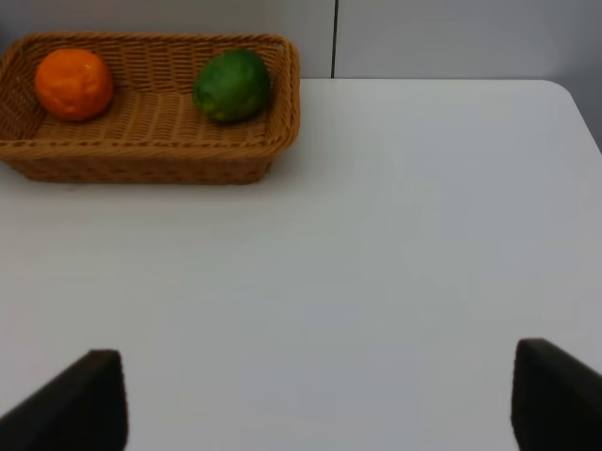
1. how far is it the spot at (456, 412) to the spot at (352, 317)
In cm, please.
10.6 cm
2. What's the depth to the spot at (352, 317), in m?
0.461 m
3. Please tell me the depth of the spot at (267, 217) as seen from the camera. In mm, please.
545 mm
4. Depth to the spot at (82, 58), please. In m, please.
0.605 m
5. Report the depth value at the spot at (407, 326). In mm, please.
456 mm
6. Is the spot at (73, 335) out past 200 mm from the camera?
yes
